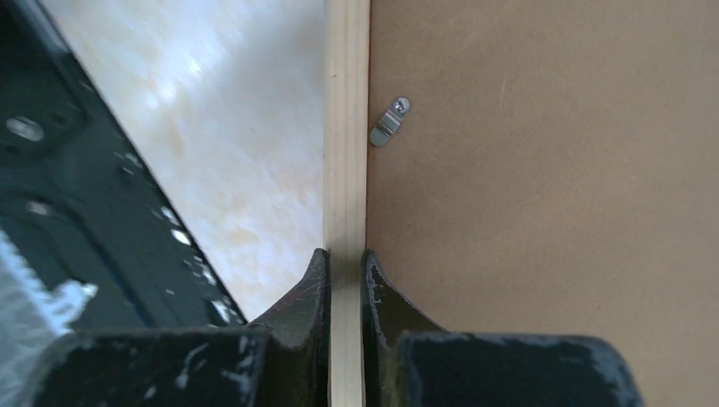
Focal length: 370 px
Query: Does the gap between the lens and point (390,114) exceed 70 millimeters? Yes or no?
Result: yes
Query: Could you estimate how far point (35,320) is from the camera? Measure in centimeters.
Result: 26.8 centimeters
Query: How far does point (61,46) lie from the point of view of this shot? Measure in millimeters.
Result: 242 millimeters
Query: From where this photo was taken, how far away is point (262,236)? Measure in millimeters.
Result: 257 millimeters
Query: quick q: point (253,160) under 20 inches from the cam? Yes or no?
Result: yes
